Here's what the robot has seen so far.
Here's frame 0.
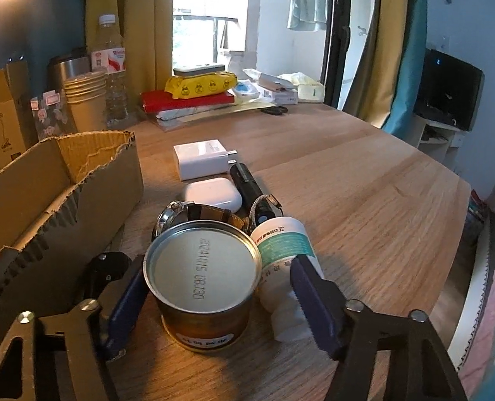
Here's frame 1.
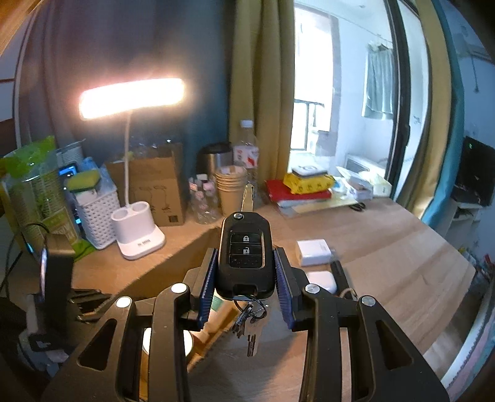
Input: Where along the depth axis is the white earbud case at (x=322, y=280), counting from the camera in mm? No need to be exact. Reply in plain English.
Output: The white earbud case at (x=322, y=280) sits about 260mm away.
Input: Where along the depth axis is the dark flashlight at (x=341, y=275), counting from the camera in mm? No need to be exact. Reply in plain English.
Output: Depth: 265mm.
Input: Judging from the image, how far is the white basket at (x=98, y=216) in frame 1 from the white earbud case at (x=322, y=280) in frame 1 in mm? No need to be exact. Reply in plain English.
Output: Close to 434mm.
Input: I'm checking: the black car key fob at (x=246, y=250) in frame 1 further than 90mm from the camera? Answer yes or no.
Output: yes
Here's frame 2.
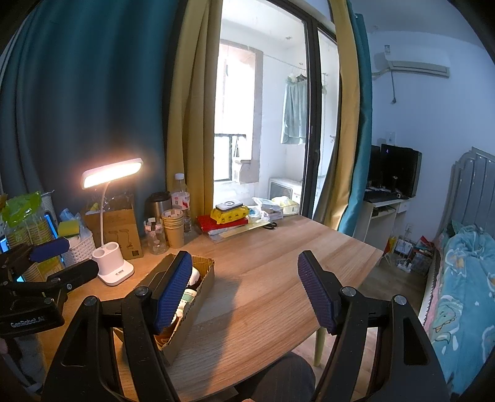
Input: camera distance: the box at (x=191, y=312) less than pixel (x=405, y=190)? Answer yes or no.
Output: yes
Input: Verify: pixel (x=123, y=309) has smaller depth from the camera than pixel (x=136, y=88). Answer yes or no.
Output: yes
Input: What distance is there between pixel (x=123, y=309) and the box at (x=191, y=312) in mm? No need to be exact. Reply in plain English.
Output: Best guess: 294mm.
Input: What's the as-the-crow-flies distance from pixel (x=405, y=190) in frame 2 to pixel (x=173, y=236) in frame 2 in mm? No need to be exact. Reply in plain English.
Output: I get 1848mm.
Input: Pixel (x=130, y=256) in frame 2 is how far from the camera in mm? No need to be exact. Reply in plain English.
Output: Roughly 495mm.
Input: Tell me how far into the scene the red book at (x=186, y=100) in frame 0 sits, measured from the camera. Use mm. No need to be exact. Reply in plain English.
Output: Somewhere near 408mm.
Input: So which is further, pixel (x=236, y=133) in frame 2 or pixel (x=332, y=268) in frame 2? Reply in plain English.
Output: My answer is pixel (x=236, y=133) in frame 2.
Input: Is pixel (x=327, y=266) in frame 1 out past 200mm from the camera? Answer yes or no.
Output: yes
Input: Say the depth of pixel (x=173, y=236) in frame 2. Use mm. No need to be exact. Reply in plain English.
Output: Depth: 566mm.
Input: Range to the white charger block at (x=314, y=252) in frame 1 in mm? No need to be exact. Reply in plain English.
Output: 309mm from the camera.
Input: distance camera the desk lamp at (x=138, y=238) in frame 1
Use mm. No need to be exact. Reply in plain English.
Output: Depth: 356mm.
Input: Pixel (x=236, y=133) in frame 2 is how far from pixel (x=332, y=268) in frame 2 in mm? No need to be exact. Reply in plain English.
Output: My estimate is 2259mm.
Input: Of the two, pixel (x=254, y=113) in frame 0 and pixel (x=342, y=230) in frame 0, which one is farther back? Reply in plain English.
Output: I think pixel (x=254, y=113) in frame 0.
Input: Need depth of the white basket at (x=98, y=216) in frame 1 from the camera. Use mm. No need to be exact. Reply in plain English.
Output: It's roughly 309mm from the lens.
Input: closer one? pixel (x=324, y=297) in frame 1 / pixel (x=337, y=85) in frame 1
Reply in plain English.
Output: Pixel (x=324, y=297) in frame 1 is in front.
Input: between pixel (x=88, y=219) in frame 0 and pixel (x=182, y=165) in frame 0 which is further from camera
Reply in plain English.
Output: Pixel (x=182, y=165) in frame 0, I'd say.
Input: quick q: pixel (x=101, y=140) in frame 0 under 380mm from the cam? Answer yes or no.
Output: yes
